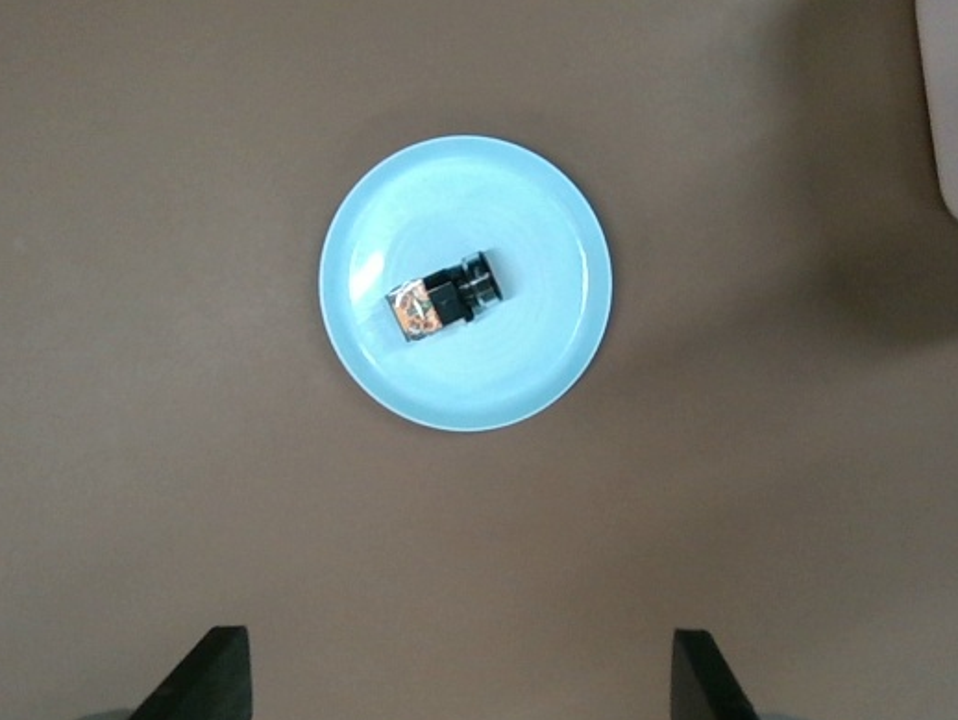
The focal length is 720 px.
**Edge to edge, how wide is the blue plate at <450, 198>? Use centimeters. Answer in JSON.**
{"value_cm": 18.6}

